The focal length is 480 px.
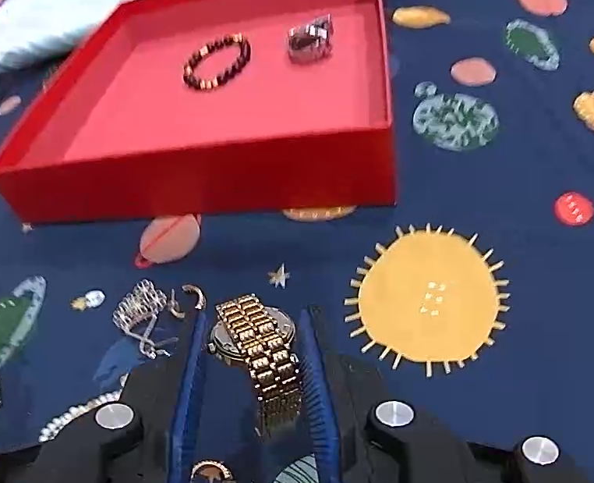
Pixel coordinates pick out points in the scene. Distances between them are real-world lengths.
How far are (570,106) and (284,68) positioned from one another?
203 mm

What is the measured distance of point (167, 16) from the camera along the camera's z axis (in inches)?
15.91

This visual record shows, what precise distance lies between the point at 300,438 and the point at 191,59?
0.308 m

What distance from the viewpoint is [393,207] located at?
23.8 cm

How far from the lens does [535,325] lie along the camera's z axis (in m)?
0.184

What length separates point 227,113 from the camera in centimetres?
32.1

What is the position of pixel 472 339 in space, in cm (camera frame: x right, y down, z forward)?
(7.3, 4.1, 18.8)

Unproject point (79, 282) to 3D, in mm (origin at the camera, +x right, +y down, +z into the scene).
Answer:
(-121, 25, 250)

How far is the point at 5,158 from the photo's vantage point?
0.881 ft

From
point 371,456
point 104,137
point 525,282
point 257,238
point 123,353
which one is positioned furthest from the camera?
point 104,137

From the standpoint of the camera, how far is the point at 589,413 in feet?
0.509

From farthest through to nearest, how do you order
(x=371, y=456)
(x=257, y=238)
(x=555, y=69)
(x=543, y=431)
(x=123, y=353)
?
(x=555, y=69)
(x=257, y=238)
(x=123, y=353)
(x=543, y=431)
(x=371, y=456)

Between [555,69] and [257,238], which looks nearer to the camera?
[257,238]

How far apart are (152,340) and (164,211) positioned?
0.253 feet

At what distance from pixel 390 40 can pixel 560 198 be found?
183mm

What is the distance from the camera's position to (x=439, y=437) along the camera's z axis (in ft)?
0.250

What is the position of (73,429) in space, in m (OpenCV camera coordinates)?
(-0.038, 0.033, 0.073)

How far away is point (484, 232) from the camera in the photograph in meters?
0.217

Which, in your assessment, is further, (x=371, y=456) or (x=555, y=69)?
(x=555, y=69)

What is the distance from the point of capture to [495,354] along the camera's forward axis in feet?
0.594

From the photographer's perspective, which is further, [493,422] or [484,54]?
[484,54]

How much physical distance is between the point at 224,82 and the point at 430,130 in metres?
0.162

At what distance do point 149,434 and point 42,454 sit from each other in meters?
0.019
